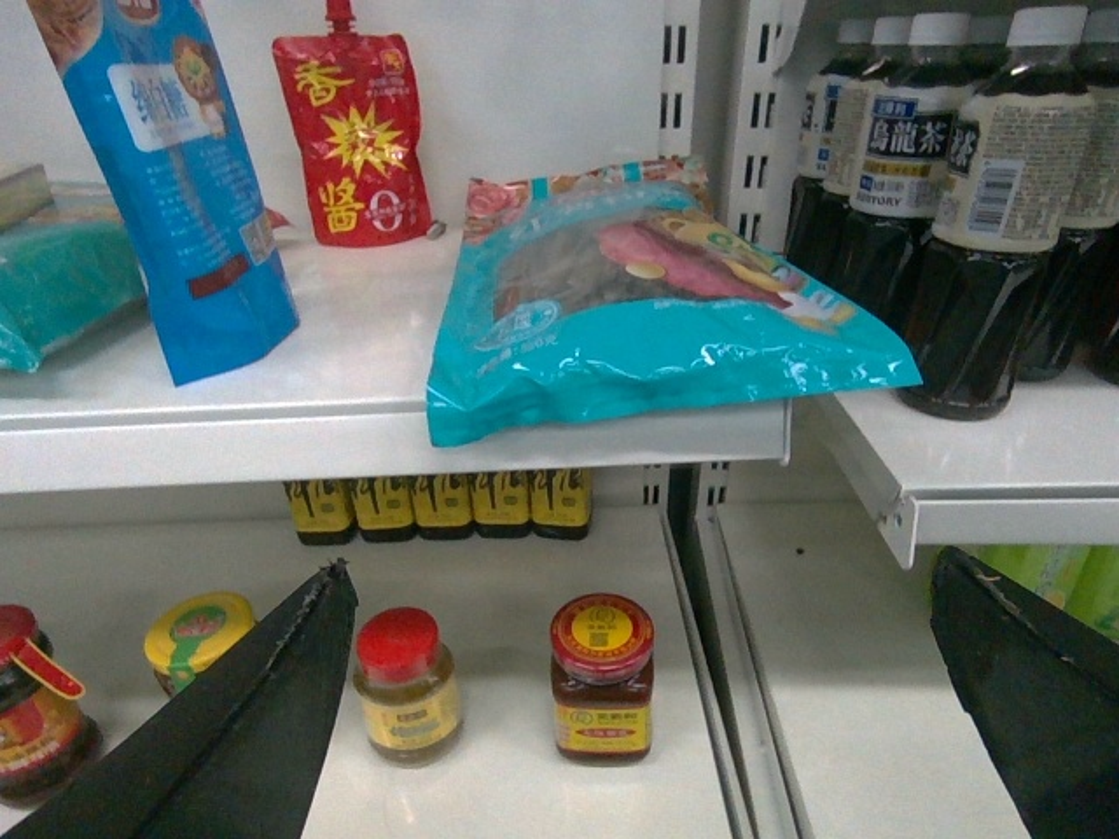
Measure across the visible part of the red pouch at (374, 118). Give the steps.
Actual span ≈ 9.4 cm
Endpoints: (296, 137), (418, 108)
Span in the image = √((418 - 296)² + (137 - 108)²) = 125 px
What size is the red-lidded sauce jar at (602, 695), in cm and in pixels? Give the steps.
Actual span ≈ 11.7 cm
Endpoints: (602, 593), (602, 761)
Span in the image = 761 - 593 = 168 px
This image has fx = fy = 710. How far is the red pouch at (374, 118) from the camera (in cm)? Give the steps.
Distance from the camera = focal length × actual span / span in the image = 710 × 9.4 / 125 = 53.4 cm
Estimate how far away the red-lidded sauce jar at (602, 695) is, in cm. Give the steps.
Distance from the camera = focal length × actual span / span in the image = 710 × 11.7 / 168 = 49.4 cm
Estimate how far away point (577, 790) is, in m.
0.48
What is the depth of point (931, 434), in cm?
40.0
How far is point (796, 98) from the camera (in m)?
0.58
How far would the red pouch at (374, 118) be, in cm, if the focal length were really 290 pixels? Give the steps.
Distance from the camera = focal length × actual span / span in the image = 290 × 9.4 / 125 = 21.8 cm
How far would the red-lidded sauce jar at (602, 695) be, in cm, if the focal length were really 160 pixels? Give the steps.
Distance from the camera = focal length × actual span / span in the image = 160 × 11.7 / 168 = 11.1 cm
